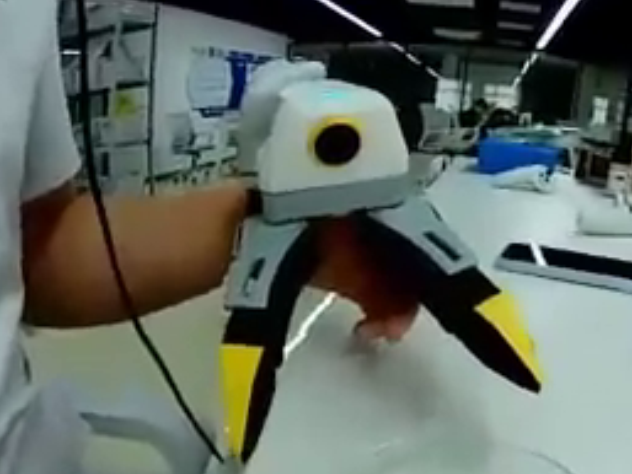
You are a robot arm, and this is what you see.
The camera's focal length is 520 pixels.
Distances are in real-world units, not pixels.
pixel 70,278 distance from pixel 47,190:
3 inches
distance from camera to pixel 571,406:
9 inches
pixel 581,234 depth from viewpoint:
25 inches
3D dist pixel 525,251 to pixel 571,406:
11 inches
pixel 70,278 depth (from camera):
14 inches
lens-to-pixel 525,251 distance:
20 inches
